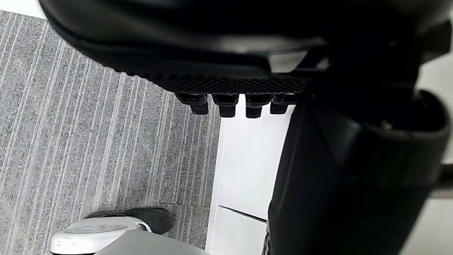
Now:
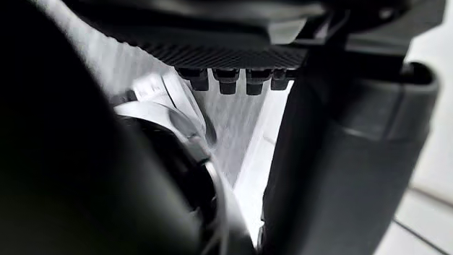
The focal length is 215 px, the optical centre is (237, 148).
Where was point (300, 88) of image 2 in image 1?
on the gripper
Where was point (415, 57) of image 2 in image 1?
hidden
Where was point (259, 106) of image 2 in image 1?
[212, 161]
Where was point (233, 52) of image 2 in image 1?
on the gripper
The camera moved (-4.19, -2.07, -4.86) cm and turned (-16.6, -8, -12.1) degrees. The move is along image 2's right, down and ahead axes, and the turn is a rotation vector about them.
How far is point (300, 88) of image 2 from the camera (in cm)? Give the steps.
Match in image 1: it moves with the camera, so can't triangulate
Estimated depth ≈ 5.5 cm
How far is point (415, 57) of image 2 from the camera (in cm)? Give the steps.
Match in image 1: hidden, so can't triangulate
Estimated depth ≈ 22.7 cm
